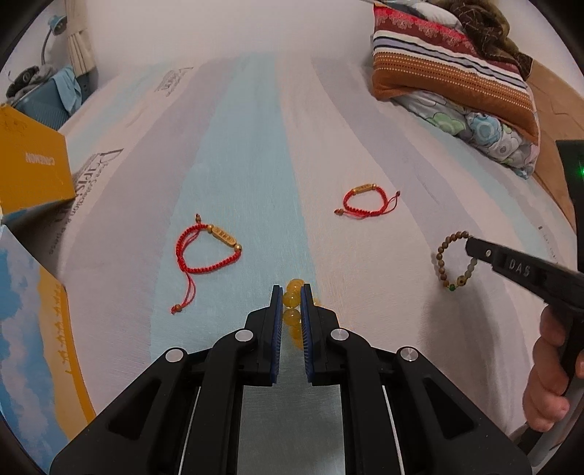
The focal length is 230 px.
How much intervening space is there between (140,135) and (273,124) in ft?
0.948

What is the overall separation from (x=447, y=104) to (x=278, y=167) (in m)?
0.680

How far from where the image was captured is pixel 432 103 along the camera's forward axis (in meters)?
0.534

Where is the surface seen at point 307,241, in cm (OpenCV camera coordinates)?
(1.8, 0.1, 22.6)

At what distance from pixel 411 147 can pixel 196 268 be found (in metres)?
0.481

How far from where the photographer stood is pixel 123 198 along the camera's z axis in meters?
0.244

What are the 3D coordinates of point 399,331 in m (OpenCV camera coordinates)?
(0.098, 0.082, 0.174)

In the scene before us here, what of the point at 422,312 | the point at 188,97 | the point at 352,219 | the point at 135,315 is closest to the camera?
the point at 135,315

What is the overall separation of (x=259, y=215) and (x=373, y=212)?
13.4 cm

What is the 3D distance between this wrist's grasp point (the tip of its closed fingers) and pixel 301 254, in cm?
8.9

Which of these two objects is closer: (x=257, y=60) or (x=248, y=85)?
(x=248, y=85)

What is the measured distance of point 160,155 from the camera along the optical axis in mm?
311

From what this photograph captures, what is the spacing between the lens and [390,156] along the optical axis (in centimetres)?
36.6

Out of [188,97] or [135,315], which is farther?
[188,97]

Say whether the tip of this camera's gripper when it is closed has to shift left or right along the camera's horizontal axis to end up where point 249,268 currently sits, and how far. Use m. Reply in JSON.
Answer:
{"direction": "left", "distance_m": 0.037}

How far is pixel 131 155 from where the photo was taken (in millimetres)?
312

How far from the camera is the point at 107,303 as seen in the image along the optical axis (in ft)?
0.520

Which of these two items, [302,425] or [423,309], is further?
[423,309]

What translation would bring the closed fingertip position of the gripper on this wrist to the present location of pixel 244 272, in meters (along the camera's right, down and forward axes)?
(-0.042, -0.006, 0.068)

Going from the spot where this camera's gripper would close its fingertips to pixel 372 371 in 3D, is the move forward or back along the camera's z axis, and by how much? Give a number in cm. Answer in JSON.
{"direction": "back", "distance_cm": 7.5}

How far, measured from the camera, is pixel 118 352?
0.135 meters

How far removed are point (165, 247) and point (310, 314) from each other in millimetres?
179

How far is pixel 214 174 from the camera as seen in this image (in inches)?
11.19

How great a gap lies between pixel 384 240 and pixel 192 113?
480 mm

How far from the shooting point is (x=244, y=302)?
181 mm

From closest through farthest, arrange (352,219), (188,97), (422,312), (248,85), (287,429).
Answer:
(287,429), (422,312), (352,219), (188,97), (248,85)

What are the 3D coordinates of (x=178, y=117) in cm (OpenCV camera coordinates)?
(-25.5, -28.1, 41.1)
